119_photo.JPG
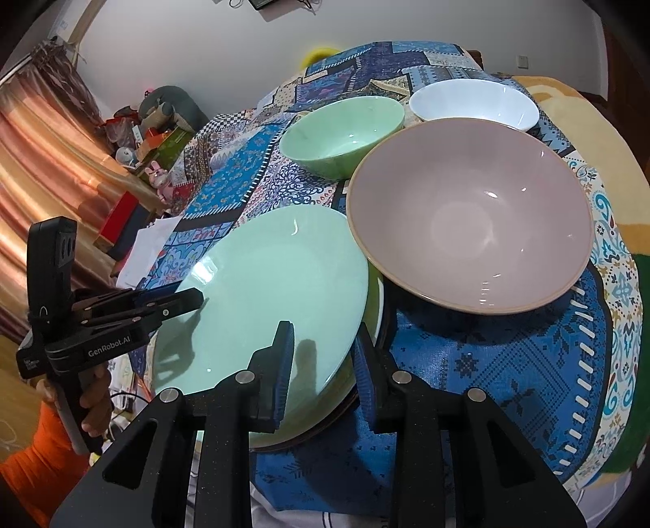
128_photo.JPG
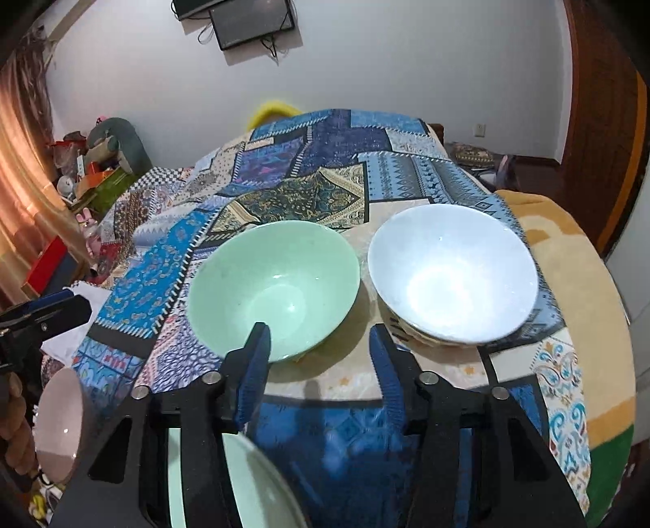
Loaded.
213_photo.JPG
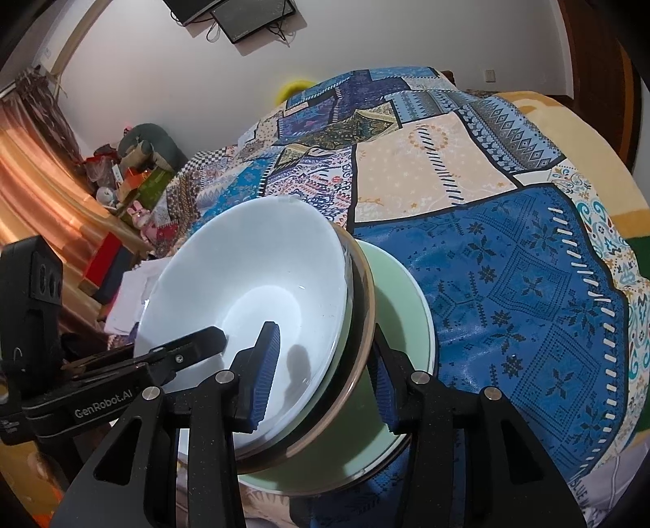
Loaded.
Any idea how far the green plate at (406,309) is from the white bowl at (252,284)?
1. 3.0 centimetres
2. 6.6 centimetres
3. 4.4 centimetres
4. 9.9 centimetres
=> 4
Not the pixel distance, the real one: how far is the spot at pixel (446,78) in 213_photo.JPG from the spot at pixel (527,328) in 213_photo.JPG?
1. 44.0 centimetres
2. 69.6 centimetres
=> 2
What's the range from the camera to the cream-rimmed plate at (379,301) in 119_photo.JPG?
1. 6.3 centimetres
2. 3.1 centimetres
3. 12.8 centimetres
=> 3
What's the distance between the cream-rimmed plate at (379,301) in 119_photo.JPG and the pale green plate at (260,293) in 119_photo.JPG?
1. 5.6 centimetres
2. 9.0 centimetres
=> 2
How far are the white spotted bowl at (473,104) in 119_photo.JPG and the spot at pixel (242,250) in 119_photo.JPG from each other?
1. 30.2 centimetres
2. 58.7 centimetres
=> 1
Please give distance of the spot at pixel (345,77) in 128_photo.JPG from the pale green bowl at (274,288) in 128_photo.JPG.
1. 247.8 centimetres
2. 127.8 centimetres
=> 2
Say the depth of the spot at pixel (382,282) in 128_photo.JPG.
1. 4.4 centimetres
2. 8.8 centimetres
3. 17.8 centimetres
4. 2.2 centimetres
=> 3
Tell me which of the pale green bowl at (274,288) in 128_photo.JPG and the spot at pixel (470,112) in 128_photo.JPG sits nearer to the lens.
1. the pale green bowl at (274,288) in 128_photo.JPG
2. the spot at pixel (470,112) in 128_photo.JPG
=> 1
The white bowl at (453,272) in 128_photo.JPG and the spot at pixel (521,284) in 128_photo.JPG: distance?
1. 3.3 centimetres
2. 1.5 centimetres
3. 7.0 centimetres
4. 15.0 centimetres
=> 3
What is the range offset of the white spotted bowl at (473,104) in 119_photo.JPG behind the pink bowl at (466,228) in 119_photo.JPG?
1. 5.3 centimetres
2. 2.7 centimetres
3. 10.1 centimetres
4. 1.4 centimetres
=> 1
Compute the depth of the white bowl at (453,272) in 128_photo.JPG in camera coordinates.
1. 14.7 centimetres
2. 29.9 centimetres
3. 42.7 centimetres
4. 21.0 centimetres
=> 4
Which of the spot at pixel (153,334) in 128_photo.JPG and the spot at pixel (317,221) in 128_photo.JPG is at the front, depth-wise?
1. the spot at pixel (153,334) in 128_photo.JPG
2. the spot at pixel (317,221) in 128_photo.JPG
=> 1
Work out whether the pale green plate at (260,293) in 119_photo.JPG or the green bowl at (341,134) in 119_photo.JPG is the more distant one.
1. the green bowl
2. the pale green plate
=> 1
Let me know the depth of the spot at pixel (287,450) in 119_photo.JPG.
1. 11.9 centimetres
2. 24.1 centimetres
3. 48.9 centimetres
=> 1
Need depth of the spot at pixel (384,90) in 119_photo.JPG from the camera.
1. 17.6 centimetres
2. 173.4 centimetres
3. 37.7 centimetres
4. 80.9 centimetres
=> 3
